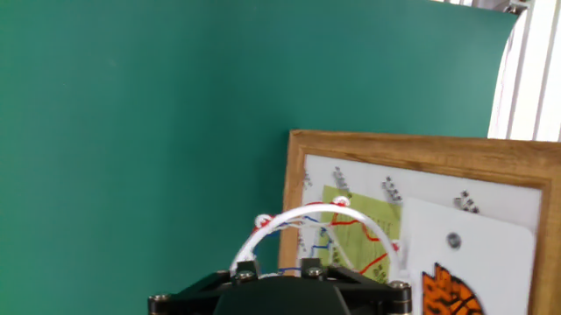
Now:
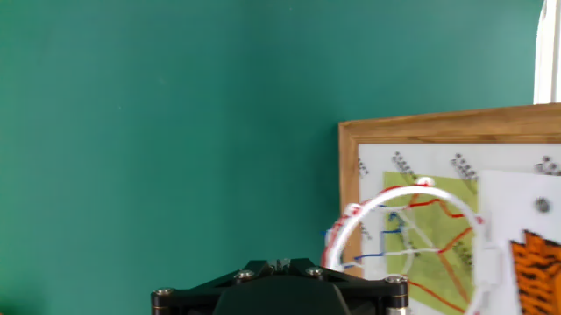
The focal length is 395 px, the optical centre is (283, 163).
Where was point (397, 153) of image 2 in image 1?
[337, 168]
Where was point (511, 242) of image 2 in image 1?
[423, 274]
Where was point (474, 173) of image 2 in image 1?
[400, 199]
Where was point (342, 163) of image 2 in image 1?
[288, 171]
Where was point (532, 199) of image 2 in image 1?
[446, 233]
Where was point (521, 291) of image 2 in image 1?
out of view
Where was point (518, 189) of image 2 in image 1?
[435, 221]
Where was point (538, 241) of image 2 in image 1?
[446, 276]
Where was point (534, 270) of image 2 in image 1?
[439, 305]
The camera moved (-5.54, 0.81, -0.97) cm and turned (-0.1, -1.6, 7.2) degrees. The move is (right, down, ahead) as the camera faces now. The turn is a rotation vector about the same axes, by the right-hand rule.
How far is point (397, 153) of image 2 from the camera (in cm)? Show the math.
Same point in image 1: (337, 168)
Lens distortion: small
With the camera's turn undone = (337, 168) rotated by (0.1, 1.6, -7.2) degrees = (348, 160)
Disparity in x = 348 − 397 = -49 px
Pixels from centre = 348 − 283 = 65 px
Depth = (focal length × move right − pixels from centre × move ahead) / disparity = (395 × (-5.54) − 65 × (-0.97)) / (-49) = (-2188.3 − (-63.05)) / (-49) = -2125.25 / (-49) = 43.4 cm
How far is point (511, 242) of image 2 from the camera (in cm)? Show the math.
Same point in image 1: (423, 274)
Lens distortion: small
With the camera's turn undone = (423, 274) rotated by (0.1, 1.6, -7.2) degrees = (448, 255)
Disparity in x = 448 − 511 = -63 px
Pixels from centre = 448 − 283 = 165 px
Depth = (focal length × move right − pixels from centre × move ahead) / disparity = (395 × (-5.54) − 165 × (-0.97)) / (-63) = (-2188.3 − (-160.05)) / (-63) = -2028.25 / (-63) = 32.2 cm
